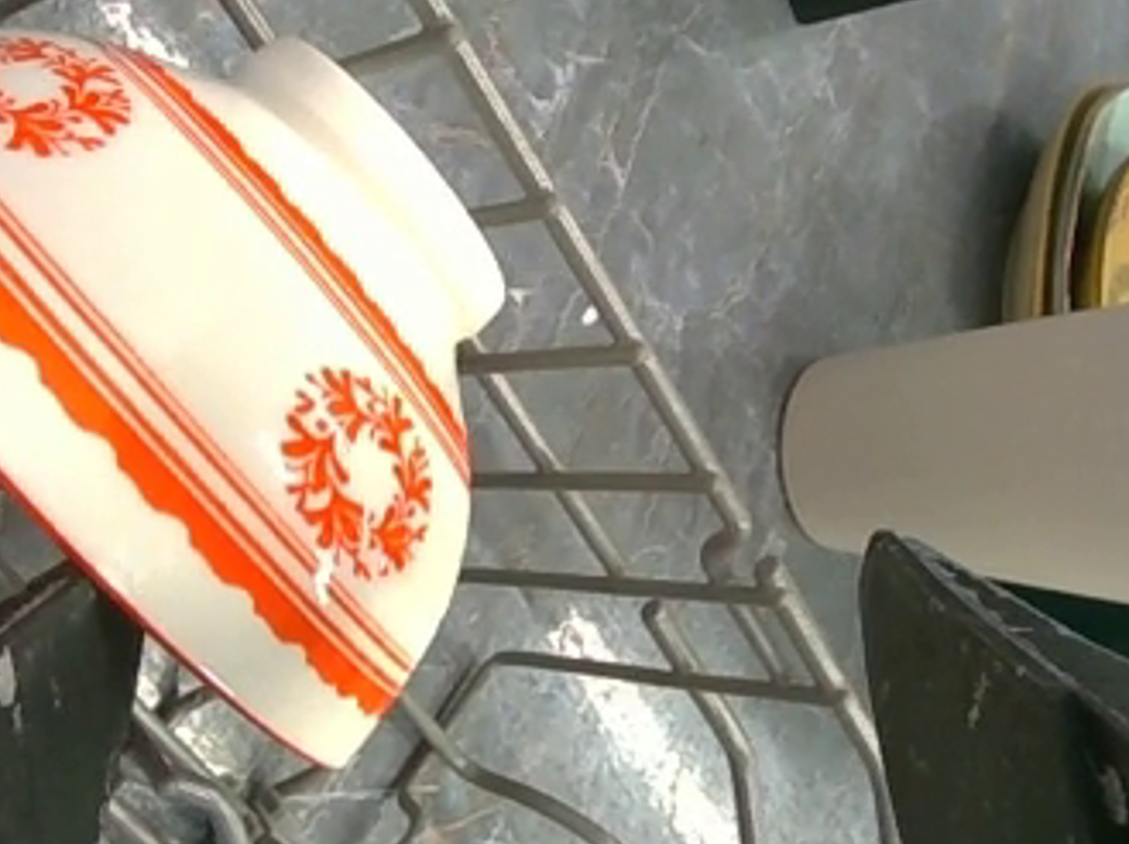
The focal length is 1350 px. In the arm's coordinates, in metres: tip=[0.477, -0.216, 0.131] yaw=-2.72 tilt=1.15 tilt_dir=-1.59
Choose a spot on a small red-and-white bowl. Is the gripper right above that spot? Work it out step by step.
Small red-and-white bowl: pixel (135, 348)
Spot straight below the gripper: (412, 566)
Offset right in the image ≈ -0.038 m
Offset up in the image ≈ 0.023 m
Image right, in the arm's axes = (cos(yaw), sin(yaw)) = (cos(-2.72), sin(-2.72)) = (-0.912, -0.409)
Image up, in the arm's axes = (-sin(yaw), cos(yaw)) = (0.409, -0.912)
Move = offset right × image right + offset up × image up = -0.038 × (-0.912, -0.409) + 0.023 × (0.409, -0.912) = (0.044, -0.005) m
New position = tip + move = (0.477, -0.216) + (0.044, -0.005) = (0.521, -0.221) m
Length of the move = √(0.044² + (-0.005)²) = 0.044 m
Lined up (within 0.02 m)? 0.044 ≥ 0.02, so no
